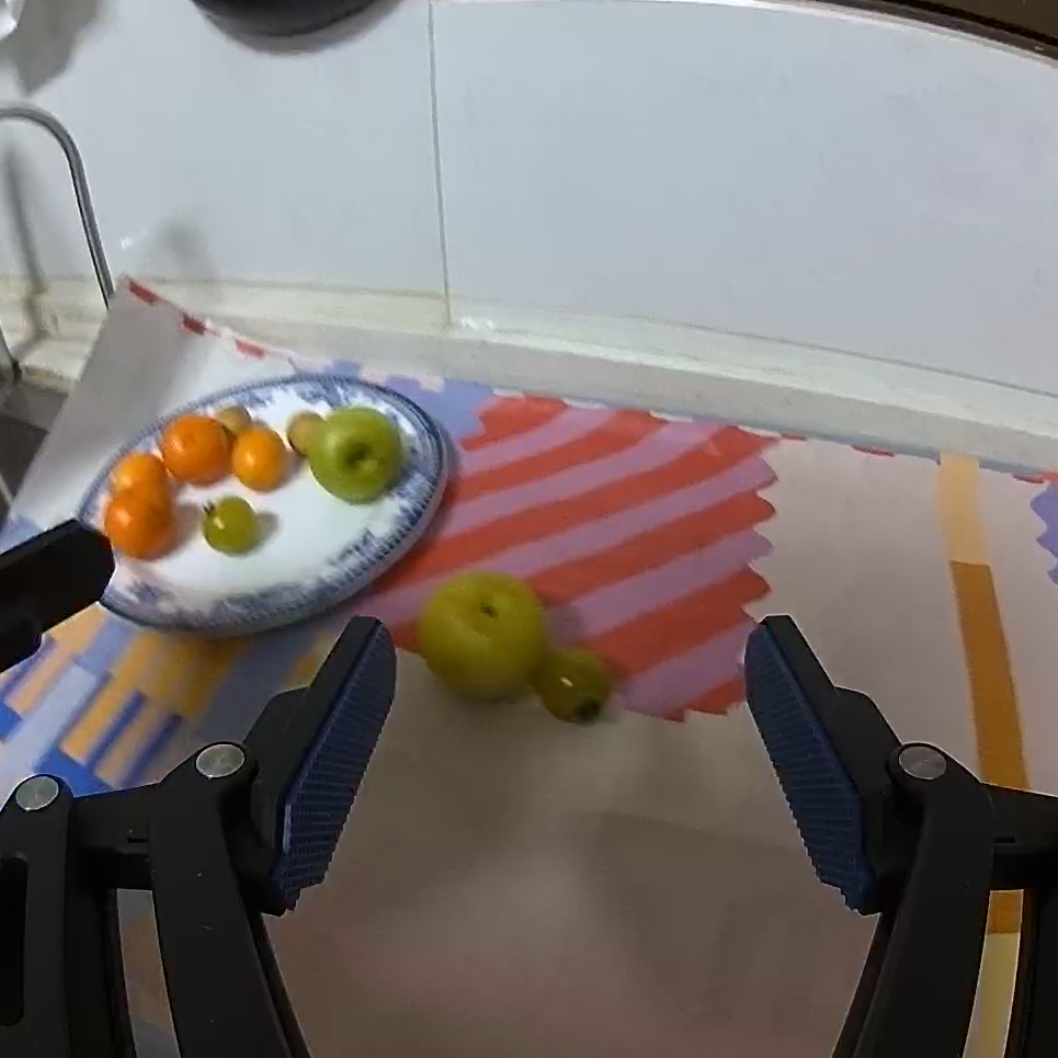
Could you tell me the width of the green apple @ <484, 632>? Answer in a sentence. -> The width across the green apple @ <484, 632> works out to 46 millimetres.
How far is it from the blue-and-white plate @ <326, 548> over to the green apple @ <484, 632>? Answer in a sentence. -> A straight line from the blue-and-white plate @ <326, 548> to the green apple @ <484, 632> would be 123 millimetres long.
